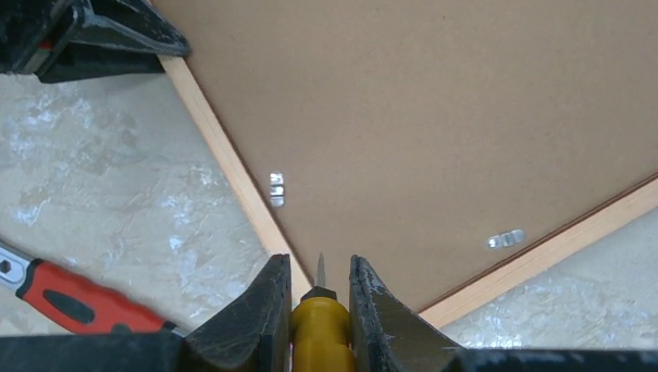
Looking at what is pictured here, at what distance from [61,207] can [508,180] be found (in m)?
0.30

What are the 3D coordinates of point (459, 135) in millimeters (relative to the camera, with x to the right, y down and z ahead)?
(83, -32, 300)

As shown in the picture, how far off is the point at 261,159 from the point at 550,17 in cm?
20.6

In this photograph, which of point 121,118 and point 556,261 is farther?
point 121,118

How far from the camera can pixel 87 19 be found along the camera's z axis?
0.795ft

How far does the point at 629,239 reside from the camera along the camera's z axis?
29.6cm

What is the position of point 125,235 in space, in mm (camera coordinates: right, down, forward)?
(-140, 34, 325)

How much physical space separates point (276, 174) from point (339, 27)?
105mm

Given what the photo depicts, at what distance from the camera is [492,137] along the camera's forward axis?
0.979 ft

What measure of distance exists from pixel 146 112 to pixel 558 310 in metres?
0.30

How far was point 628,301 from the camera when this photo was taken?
11.61 inches

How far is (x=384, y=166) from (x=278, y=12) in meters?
0.12

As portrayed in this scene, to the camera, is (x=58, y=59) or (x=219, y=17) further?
(x=219, y=17)

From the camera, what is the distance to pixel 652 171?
291 mm

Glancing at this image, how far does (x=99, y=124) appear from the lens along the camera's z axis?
0.33m

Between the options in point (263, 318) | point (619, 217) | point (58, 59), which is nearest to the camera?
point (263, 318)

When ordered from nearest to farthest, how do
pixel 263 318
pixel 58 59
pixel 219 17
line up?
1. pixel 263 318
2. pixel 58 59
3. pixel 219 17

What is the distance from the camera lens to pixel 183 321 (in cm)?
31.8

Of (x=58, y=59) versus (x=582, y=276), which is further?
(x=582, y=276)

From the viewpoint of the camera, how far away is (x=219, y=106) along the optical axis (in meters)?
0.31

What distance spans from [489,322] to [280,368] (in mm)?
249

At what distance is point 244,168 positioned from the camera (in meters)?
0.30

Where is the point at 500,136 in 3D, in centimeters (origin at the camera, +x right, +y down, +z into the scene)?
(10.9, -3.1, 29.8)
